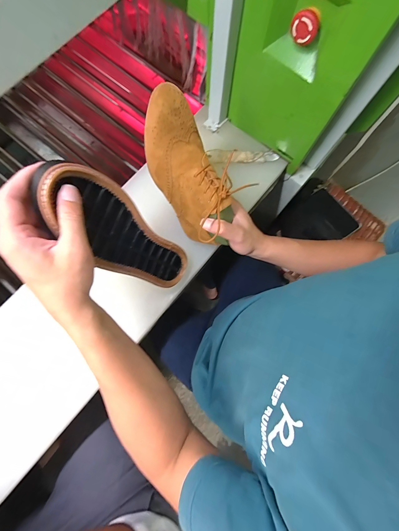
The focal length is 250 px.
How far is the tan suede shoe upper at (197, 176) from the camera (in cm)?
36.9
